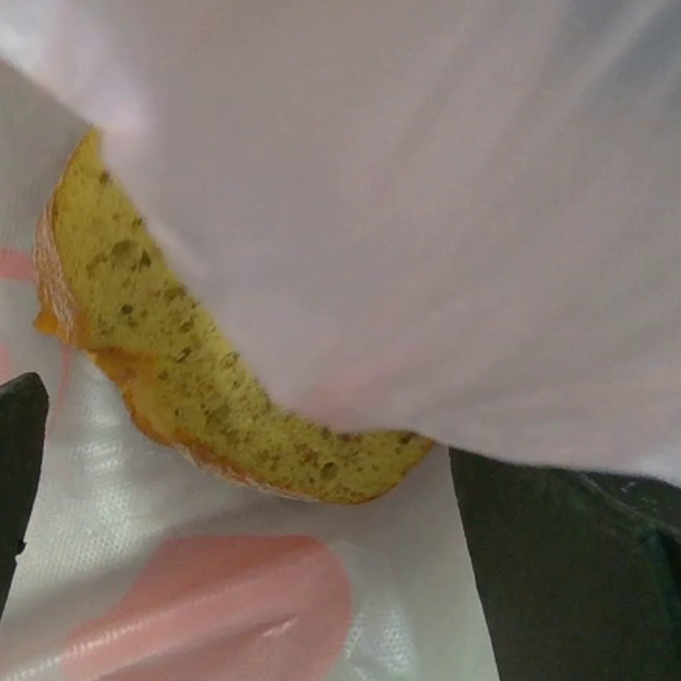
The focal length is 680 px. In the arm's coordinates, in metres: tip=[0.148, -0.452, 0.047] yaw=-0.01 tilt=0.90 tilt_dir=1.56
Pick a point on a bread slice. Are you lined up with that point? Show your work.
Bread slice: at (119, 307)
Spot straight below the gripper: (248, 389)
Error right in the picture ≈ -0.027 m
Error up in the picture ≈ 0.018 m
Picture right, in the arm's axes = (cos(yaw), sin(yaw)) = (cos(-0.01), sin(-0.01)) = (1.000, -0.010)
Picture up, in the arm's axes = (-sin(yaw), cos(yaw)) = (0.010, 1.000)
Move = error right × picture right + error up × picture up = -0.027 × (1.000, -0.010) + 0.018 × (0.010, 1.000) = (-0.027, 0.018) m
New position = tip + move = (0.148, -0.452) + (-0.027, 0.018) = (0.121, -0.434) m
Length of the move = √((-0.027)² + 0.018²) = 0.032 m
Lined up (within 0.02 m)? 0.032 ≥ 0.02, so no
